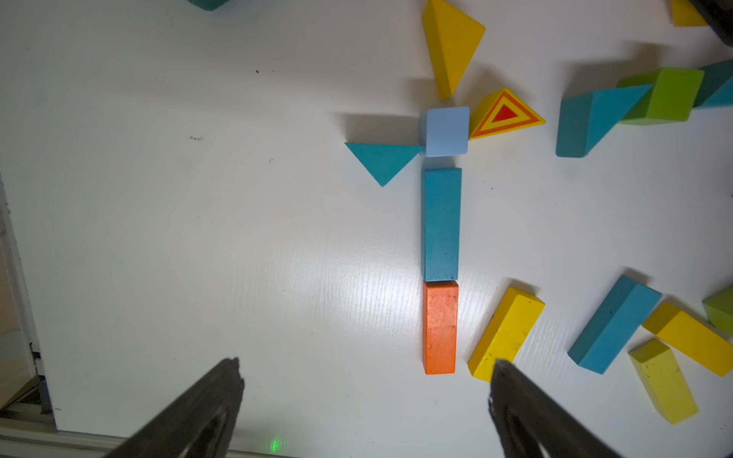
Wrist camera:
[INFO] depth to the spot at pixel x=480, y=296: 24.5 centimetres
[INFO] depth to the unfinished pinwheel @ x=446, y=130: 17.8 centimetres
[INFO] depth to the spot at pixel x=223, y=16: 18.7 centimetres
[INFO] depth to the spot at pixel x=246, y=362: 26.4 centimetres
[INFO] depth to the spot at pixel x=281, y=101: 20.1 centimetres
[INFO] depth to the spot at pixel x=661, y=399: 25.8 centimetres
